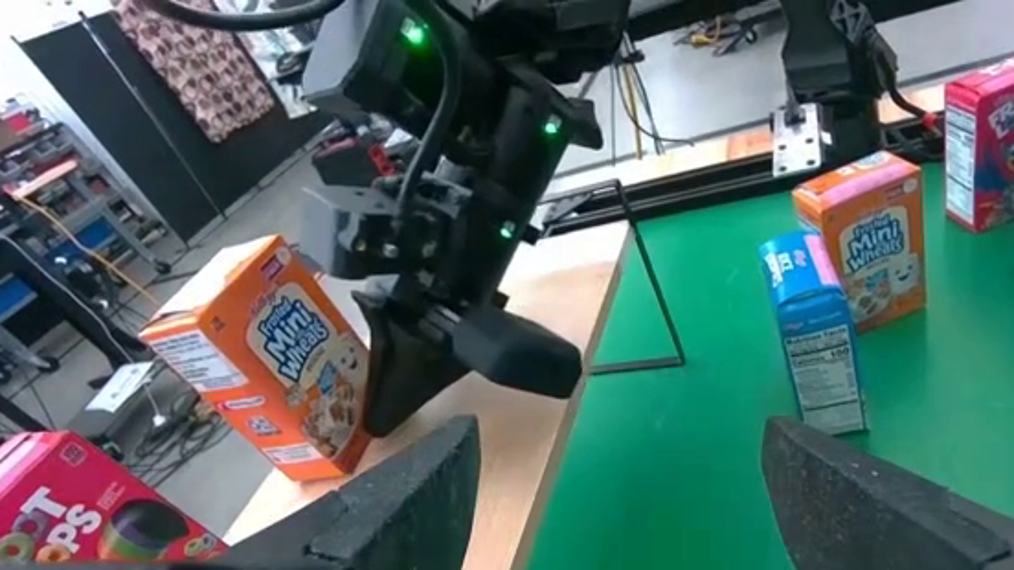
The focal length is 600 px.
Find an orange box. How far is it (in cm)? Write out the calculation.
Position in the image: (252, 331)
Edges: (197, 273), (366, 442)
Size in the image = sqrt((366 - 197)^2 + (442 - 273)^2) = 239 px
True size ≈ 12.8 cm
Distance from the camera = focal length * true size / size in the image = 600 * 12.8 / 239 = 32.1 cm
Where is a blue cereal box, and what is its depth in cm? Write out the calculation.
Position in the image: (807, 293)
Edges: (783, 342), (853, 325)
Size in the image = sqrt((853 - 783)^2 + (342 - 325)^2) = 72 px
True size ≈ 3.9 cm
Distance from the camera = focal length * true size / size in the image = 600 * 3.9 / 72 = 32.5 cm
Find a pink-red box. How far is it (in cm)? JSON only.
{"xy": [68, 508], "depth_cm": 22.2}
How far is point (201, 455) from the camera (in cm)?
245.6
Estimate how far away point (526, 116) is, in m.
0.295
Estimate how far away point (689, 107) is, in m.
3.335
